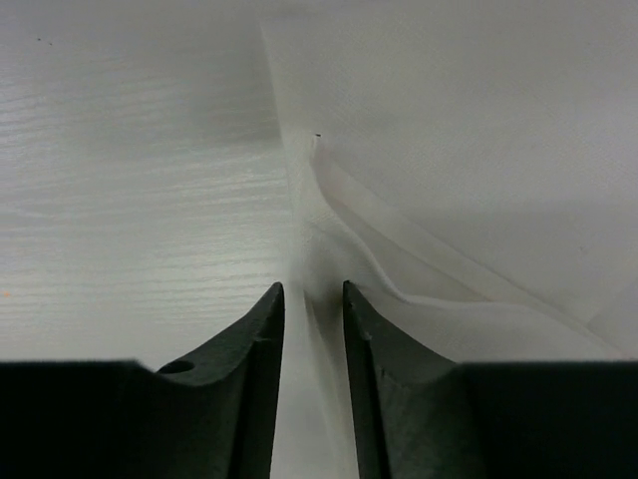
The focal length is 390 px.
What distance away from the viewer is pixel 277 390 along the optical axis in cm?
12.0

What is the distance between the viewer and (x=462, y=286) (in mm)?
154

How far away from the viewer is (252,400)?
3.01 inches

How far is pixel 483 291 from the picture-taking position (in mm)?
153

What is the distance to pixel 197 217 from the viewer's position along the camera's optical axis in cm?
16.0

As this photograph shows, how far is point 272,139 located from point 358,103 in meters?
0.036

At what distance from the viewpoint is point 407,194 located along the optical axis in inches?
5.93

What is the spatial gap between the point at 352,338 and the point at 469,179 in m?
0.081

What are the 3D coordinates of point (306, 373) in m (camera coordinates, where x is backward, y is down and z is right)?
(-0.168, 0.057, -0.005)

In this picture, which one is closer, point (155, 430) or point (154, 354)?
point (155, 430)

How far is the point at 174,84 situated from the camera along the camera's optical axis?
0.499 ft

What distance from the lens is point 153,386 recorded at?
4.0 cm

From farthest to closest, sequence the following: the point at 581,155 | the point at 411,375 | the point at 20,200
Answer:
the point at 20,200 → the point at 581,155 → the point at 411,375

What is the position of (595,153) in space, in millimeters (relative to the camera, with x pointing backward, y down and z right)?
(-142, -32, 102)

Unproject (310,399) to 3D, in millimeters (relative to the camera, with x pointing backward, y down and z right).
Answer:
(-169, 69, -3)

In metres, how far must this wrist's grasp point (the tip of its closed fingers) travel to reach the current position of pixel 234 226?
0.043

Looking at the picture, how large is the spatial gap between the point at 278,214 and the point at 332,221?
0.072 feet

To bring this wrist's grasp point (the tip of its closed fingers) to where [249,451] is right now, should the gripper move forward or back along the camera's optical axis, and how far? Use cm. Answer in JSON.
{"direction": "back", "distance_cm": 7.5}

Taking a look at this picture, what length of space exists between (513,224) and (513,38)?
0.067 meters

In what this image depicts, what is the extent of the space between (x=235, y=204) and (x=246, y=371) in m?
0.094

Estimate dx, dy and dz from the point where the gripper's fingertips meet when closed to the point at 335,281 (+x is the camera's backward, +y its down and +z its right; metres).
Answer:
(-0.010, -0.004, 0.009)

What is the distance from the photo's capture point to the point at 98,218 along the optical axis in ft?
0.538

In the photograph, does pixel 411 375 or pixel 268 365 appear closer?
pixel 411 375

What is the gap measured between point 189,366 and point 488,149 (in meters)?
0.127

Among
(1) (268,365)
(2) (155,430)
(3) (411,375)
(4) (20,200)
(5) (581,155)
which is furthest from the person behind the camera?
(4) (20,200)

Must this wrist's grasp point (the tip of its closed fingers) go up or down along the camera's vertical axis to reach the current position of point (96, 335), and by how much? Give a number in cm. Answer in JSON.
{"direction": "down", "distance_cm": 2.2}

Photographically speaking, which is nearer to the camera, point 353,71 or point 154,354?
point 353,71
